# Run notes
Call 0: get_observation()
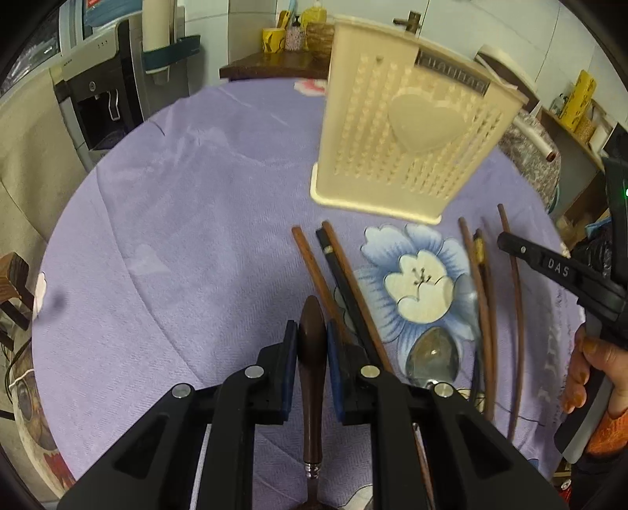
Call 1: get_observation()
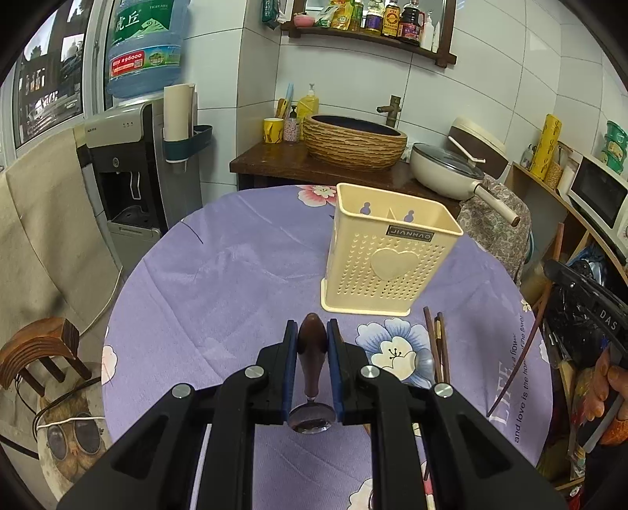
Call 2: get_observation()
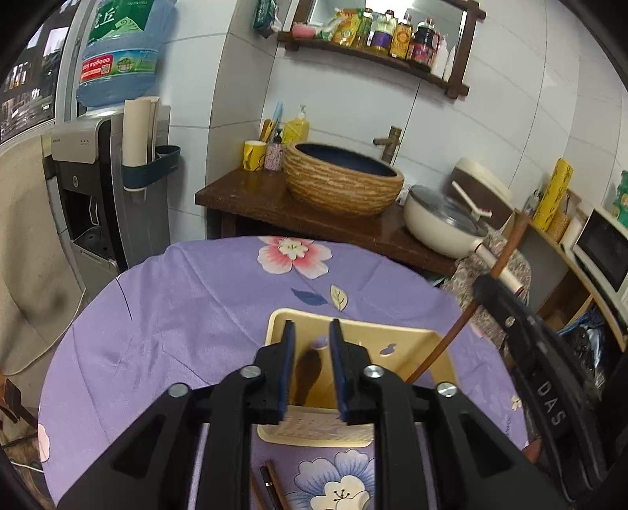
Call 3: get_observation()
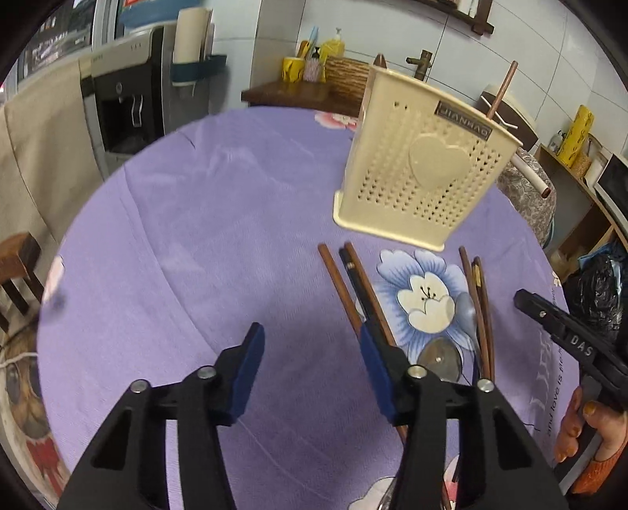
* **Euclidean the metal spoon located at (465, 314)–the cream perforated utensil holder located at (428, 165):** 145 millimetres.
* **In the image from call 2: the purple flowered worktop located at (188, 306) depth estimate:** 314 millimetres.
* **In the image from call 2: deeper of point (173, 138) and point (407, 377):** Point (173, 138).
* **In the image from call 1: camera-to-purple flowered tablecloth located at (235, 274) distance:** 347 millimetres.
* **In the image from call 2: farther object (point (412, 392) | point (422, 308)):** Point (422, 308).
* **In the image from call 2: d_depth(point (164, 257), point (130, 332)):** 113 millimetres.
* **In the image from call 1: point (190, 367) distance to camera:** 234 millimetres.
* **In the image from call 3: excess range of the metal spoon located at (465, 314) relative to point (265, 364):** 52 millimetres.
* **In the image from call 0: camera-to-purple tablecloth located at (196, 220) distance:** 183 millimetres.
